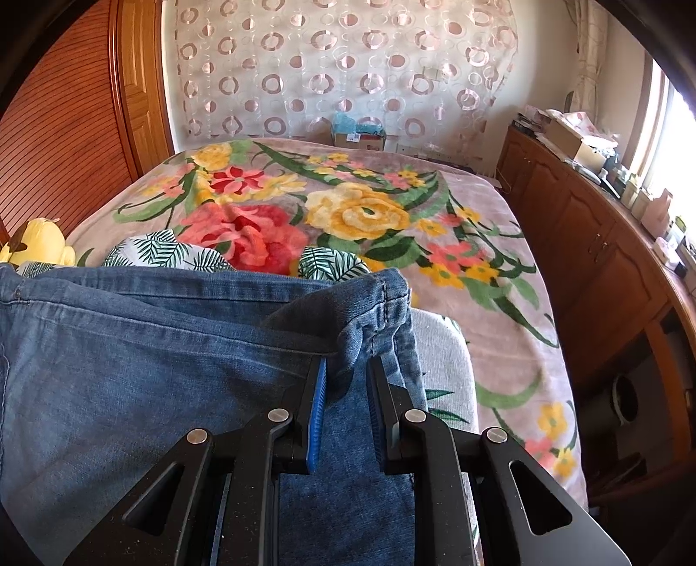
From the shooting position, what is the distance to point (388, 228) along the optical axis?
0.684 metres

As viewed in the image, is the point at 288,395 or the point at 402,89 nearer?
the point at 288,395

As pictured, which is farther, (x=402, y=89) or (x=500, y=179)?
(x=500, y=179)

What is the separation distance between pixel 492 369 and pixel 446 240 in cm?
37.0

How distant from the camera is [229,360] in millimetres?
126

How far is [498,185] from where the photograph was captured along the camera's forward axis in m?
1.475

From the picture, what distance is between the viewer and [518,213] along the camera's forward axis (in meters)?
1.281

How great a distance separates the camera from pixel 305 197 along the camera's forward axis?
2.507 feet

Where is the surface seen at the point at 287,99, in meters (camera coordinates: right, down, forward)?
(-0.370, -1.261, 1.347)

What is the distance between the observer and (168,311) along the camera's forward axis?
0.443 ft

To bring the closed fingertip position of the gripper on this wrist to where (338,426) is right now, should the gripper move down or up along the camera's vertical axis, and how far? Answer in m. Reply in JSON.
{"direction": "down", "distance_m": 0.024}

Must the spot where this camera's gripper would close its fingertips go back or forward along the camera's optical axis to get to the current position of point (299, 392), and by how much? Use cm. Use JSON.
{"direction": "back", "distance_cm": 3.8}

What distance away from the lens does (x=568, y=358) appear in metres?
0.821

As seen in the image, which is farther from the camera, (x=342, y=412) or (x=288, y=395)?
(x=342, y=412)

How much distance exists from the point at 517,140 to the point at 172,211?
5.927 ft

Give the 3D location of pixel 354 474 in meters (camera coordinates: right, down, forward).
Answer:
(0.004, 0.079, 0.102)

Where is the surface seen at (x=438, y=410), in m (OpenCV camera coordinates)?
(0.053, 0.064, 0.139)

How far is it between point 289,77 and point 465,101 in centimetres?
108.0

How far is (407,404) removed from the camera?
8.5 cm

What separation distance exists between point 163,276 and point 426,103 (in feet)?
5.692

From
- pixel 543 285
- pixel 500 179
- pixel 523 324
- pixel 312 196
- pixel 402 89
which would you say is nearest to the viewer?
pixel 523 324

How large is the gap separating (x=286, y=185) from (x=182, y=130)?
1555mm

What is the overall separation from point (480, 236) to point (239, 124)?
1.701 meters

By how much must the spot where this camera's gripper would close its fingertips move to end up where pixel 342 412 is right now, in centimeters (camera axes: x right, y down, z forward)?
(-0.3, 1.9, -0.7)

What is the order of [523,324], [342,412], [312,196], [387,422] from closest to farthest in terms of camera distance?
1. [387,422]
2. [342,412]
3. [523,324]
4. [312,196]

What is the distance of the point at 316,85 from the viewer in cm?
127.8

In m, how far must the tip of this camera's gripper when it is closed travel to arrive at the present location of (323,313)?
0.031
